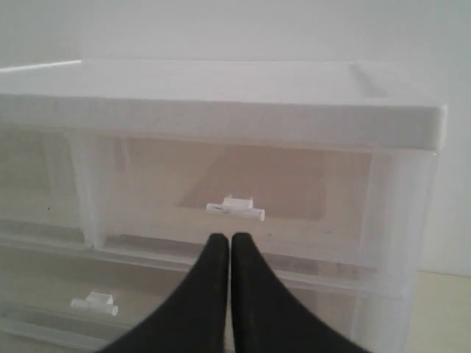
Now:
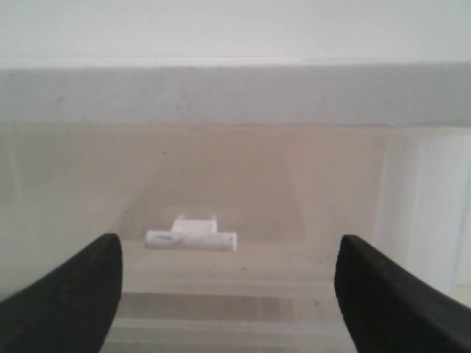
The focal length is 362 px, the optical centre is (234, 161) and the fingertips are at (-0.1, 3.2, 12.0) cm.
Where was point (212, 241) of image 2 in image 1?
[248, 213]
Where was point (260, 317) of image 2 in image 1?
[291, 269]
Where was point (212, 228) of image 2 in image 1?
[248, 205]
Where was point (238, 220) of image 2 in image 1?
[269, 201]
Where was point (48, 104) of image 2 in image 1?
[151, 121]
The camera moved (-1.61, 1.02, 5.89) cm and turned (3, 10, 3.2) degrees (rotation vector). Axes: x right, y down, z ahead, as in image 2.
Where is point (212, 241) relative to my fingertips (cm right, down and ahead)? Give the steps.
Match in image 1: (248, 213)
Lens distortion: small
Corrected for the turn = (248, 213) rotated by (-3, -10, -3.2) degrees = (188, 234)
Disparity in x = 188 - 212 = -24 px
Pixels from centre = 188 - 234 = -46 px
Depth = (focal length * move right - pixels from centre * move ahead) / disparity = (362 * (-1.61) - (-46) * 5.89) / (-24) = (-582.82 - (-270.94)) / (-24) = -311.88 / (-24) = 13.0 cm
Right of the camera = (x - centre x) * depth / focal length = (212 - 234) * 13.0 / 362 = -0.8 cm
Down from the camera = (y - centre y) * depth / focal length = (241 - 161) * 13.0 / 362 = 2.9 cm
Offset = (right, down, depth) - fingertips = (-0.8, 2.9, 13.0) - (-0.1, 3.2, 12.0) = (-0.7, -0.3, 1.0) cm
Between the fingers? maybe
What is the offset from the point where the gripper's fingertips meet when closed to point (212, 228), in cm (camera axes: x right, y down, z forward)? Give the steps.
Match in image 1: (248, 205)
Lens distortion: small
Corrected for the turn = (248, 205) rotated by (-3, -10, -3.2) degrees = (187, 226)
Disparity in x = 187 - 212 = -25 px
Pixels from centre = 187 - 234 = -47 px
Depth = (focal length * move right - pixels from centre * move ahead) / disparity = (362 * (-1.61) - (-47) * 5.89) / (-25) = (-582.82 - (-276.83)) / (-25) = -305.99 / (-25) = 12.2 cm
Right of the camera = (x - centre x) * depth / focal length = (212 - 234) * 12.2 / 362 = -0.7 cm
Down from the camera = (y - centre y) * depth / focal length = (228 - 161) * 12.2 / 362 = 2.3 cm
Offset = (right, down, depth) - fingertips = (-0.7, 2.3, 12.2) - (-0.1, 3.2, 12.0) = (-0.6, -0.9, 0.2) cm
Between the fingers? maybe
